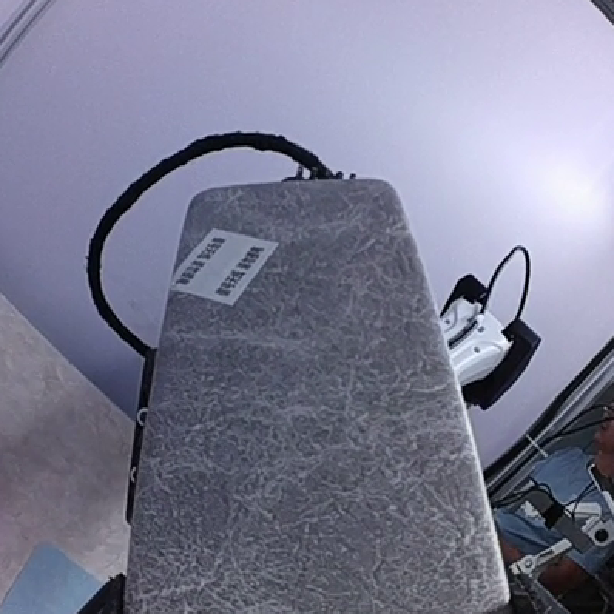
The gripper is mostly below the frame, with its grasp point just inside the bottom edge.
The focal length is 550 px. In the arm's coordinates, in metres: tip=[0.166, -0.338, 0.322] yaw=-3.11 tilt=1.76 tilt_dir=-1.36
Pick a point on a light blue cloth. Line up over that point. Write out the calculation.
Light blue cloth: pixel (53, 588)
Spot straight below the gripper: (320, 608)
Gap right in the picture ~ -0.017 m
Gap up in the picture ~ 0.263 m
Picture right, in the arm's axes = (cos(yaw), sin(yaw)) = (cos(-3.11), sin(-3.11)) = (-1.000, -0.032)
Picture up, in the arm's axes = (-sin(yaw), cos(yaw)) = (0.032, -1.000)
Move = gap right * picture right + gap up * picture up = -0.017 * (-1.000, -0.032) + 0.263 * (0.032, -1.000) = (0.025, -0.262) m
Target = tip + move = (0.166, -0.338) + (0.025, -0.262) = (0.191, -0.600) m
Length of the move = sqrt(0.025**2 + (-0.262)**2) = 0.263 m
Lined up before the move (within 0.02 m)? 0.263 >= 0.02, so no
